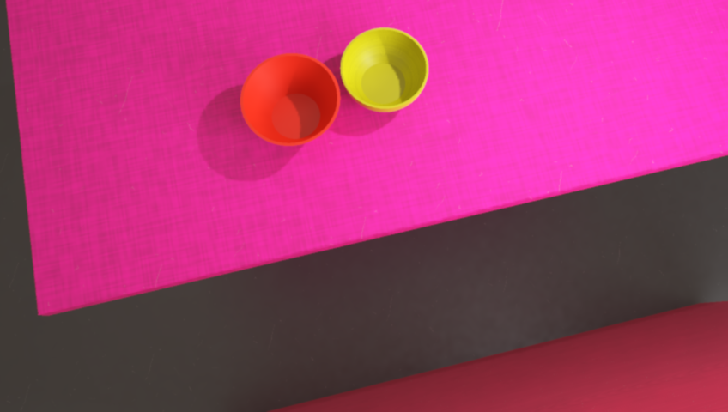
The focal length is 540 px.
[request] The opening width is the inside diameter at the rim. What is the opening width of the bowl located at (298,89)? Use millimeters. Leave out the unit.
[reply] 133
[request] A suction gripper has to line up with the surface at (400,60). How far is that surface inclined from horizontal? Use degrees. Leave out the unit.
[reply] 47
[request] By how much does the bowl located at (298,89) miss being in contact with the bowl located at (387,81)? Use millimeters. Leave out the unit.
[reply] 13
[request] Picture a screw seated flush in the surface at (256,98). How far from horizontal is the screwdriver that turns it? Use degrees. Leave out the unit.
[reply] 25
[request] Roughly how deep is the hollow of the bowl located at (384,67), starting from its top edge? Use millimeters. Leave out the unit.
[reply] 52
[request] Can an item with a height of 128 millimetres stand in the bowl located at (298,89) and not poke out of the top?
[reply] no
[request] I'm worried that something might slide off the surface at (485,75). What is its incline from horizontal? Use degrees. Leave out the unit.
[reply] 0
